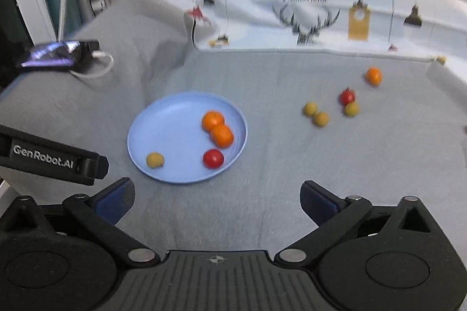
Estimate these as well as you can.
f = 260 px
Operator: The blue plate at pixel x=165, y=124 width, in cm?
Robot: 19.6 cm.
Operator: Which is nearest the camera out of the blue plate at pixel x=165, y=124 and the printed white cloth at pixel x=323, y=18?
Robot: The blue plate.
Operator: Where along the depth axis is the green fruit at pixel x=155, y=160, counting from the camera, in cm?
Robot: 37.9 cm.
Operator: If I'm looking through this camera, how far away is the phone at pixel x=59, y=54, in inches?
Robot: 14.3 in.
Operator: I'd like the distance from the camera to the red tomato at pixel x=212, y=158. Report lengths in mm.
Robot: 372 mm.
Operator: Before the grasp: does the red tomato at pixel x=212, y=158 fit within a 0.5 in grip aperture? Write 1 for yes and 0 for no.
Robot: 0
